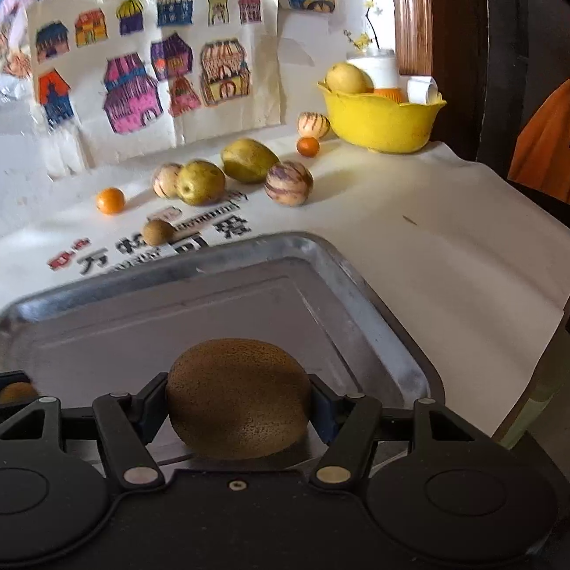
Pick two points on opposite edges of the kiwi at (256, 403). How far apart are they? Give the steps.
Real size ≈ 5.4 cm
Endpoints: (167, 400), (311, 406)
Size in pixels = √((311 - 167)² + (406 - 400)²) = 144 px
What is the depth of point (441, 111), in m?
0.444
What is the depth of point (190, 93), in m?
0.392
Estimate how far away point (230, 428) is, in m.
0.110
